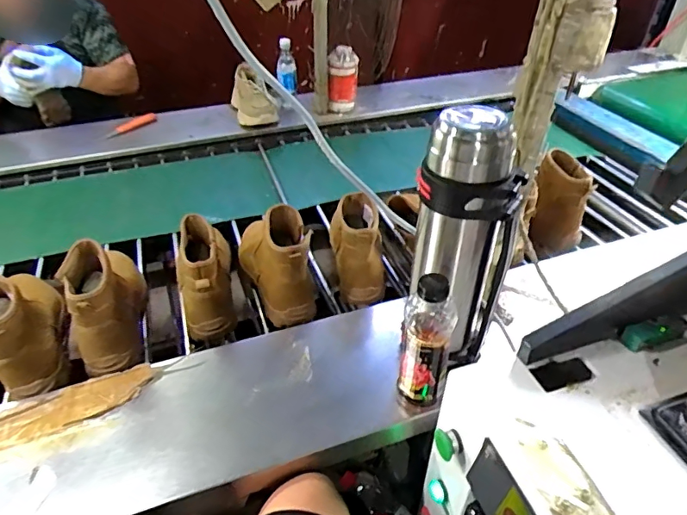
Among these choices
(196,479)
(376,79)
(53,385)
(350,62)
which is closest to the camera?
(196,479)

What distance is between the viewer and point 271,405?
72.4 centimetres

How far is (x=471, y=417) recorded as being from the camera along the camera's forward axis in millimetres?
575

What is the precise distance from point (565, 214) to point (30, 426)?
1.012 m

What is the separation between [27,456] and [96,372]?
0.143m

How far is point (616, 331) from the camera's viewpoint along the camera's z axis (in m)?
0.648

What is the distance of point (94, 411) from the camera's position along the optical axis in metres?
0.697

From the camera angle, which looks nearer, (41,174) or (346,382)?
(346,382)

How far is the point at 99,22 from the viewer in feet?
4.738

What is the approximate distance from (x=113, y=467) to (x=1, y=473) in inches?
5.53

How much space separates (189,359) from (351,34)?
4.521ft

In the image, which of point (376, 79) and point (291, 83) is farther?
point (376, 79)

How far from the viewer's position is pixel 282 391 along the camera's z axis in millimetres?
742

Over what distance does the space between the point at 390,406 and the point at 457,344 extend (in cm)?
13.7

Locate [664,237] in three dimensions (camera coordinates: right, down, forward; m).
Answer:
(0.698, -0.044, 1.068)

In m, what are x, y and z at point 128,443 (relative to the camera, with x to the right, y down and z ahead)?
(-0.296, 0.256, 0.672)

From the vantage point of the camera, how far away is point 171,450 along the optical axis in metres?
0.661

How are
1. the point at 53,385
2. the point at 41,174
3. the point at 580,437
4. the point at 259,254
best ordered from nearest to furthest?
the point at 580,437, the point at 53,385, the point at 259,254, the point at 41,174

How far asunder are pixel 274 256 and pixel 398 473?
689 millimetres

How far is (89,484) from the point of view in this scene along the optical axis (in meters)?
0.630

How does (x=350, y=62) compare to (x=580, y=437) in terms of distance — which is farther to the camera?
(x=350, y=62)

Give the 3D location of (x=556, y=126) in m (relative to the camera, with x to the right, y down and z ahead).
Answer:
(0.705, -0.435, 1.623)

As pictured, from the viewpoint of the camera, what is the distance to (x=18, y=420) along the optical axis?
2.244 ft
